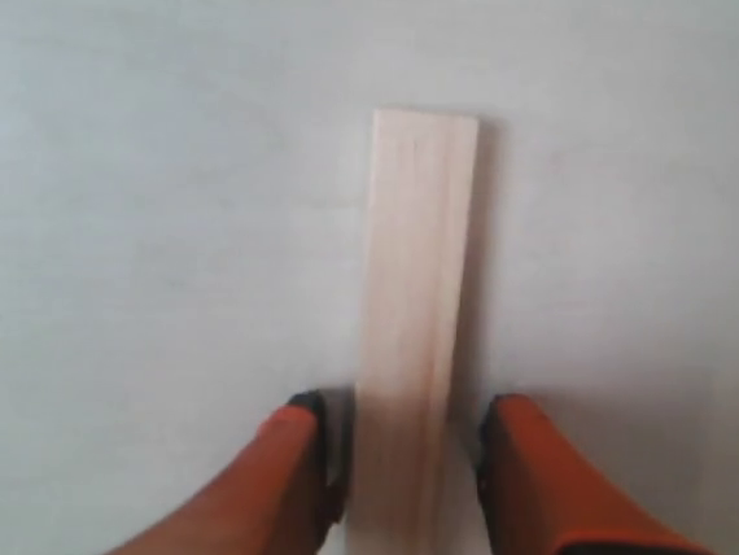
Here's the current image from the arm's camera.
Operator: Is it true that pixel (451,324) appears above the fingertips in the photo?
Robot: Yes.
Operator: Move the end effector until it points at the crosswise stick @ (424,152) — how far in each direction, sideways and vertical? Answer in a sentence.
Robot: Shift 2 mm right and 54 mm up.
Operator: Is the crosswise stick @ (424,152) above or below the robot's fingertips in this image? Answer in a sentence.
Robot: In the image, the crosswise stick @ (424,152) is above the robot's fingertips.
